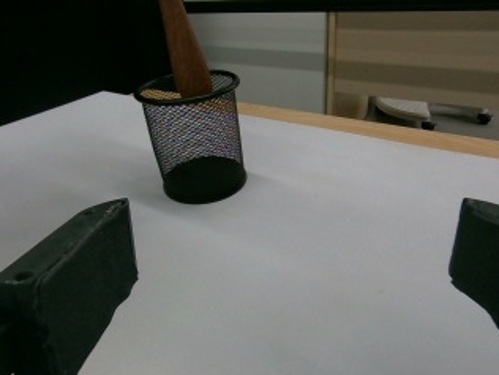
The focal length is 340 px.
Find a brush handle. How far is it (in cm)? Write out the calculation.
Pixel: (183, 48)
Edge pixels: (168, 50), (197, 43)
Span in pixels = sqrt((197 - 168)^2 + (50 - 43)^2) = 30 px
Actual span ≈ 2.5 cm
Distance = focal length * actual span / span in pixels = 340 * 2.5 / 30 = 28.3 cm
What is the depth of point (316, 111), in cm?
157.1
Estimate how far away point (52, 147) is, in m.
0.445
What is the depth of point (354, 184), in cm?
32.5
